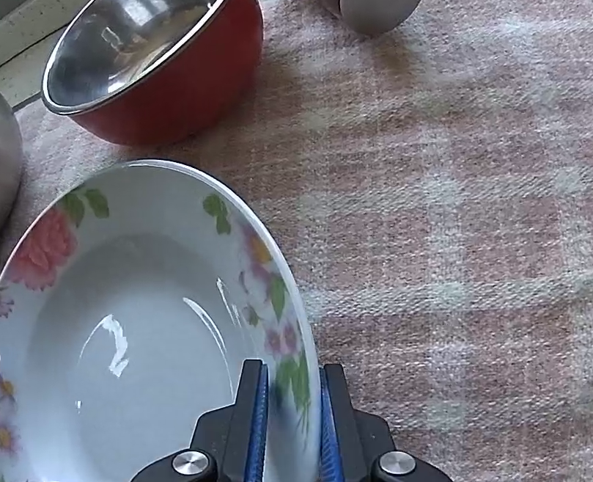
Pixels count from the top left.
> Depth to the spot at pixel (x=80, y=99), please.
19.5 cm.
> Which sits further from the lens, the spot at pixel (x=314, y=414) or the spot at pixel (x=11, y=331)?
The spot at pixel (x=11, y=331).
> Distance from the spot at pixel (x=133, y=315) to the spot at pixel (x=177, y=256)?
3.4 cm.
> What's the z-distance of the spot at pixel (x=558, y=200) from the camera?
14.2 cm.
